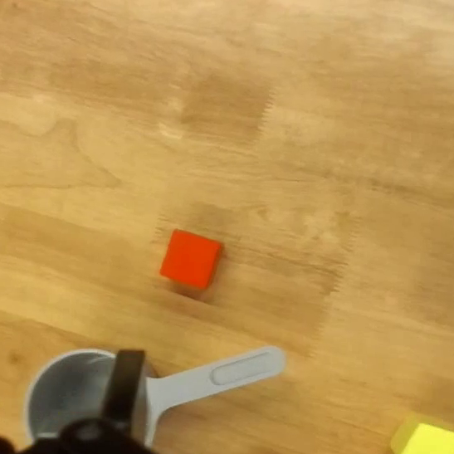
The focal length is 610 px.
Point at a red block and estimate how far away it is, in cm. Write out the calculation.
Position in the image: (191, 259)
Opposite edges: (183, 283), (198, 235)
Size in pixels = sqrt((198 - 183)^2 + (283 - 235)^2) = 50 px
True size ≈ 3.3 cm
Depth = focal length * true size / size in pixels = 610 * 3.3 / 50 = 40.3 cm
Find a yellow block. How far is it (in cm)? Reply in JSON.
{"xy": [431, 449], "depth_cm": 38.1}
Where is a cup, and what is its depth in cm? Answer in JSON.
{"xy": [66, 397], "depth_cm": 44.1}
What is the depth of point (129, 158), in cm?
43.3
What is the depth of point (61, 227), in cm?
44.3
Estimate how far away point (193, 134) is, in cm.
42.5
